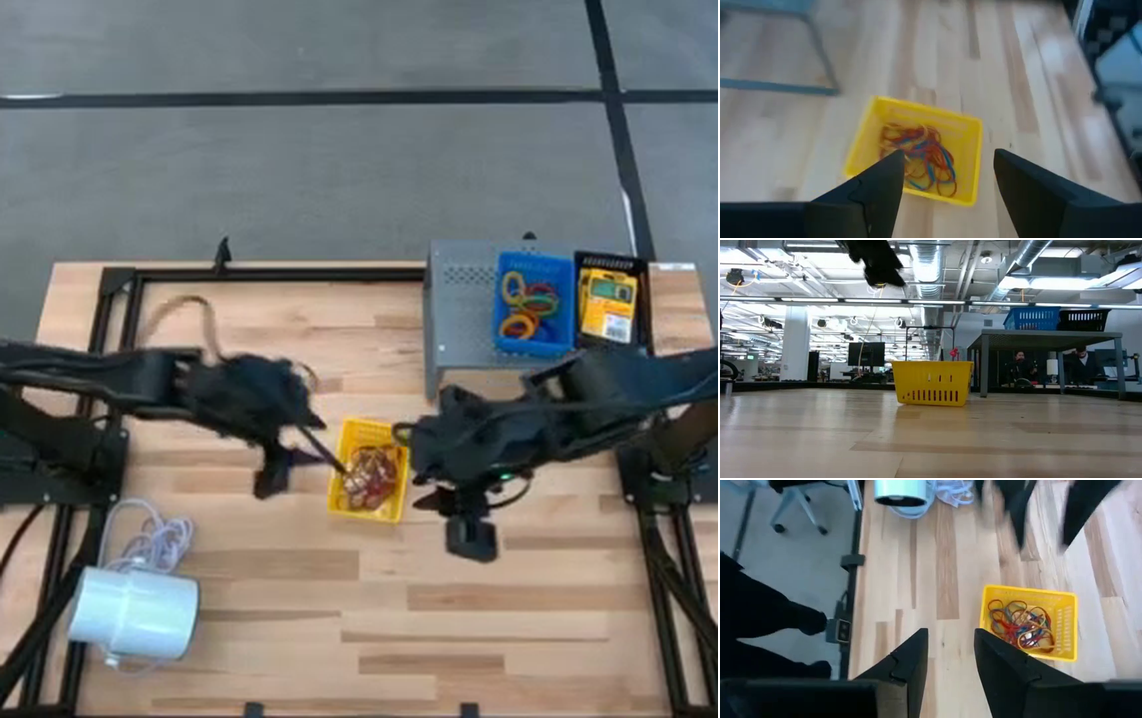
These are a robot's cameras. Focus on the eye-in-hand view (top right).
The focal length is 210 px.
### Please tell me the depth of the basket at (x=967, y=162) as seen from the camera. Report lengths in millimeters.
The basket at (x=967, y=162) sits about 296 millimeters away.

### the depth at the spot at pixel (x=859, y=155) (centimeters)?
25.9 centimeters, roughly.

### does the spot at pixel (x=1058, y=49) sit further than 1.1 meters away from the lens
No

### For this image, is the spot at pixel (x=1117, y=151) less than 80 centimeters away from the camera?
Yes

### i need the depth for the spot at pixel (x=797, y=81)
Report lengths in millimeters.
I'd estimate 347 millimeters.

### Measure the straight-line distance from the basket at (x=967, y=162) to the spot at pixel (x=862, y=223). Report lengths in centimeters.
I'd say 25.1 centimeters.

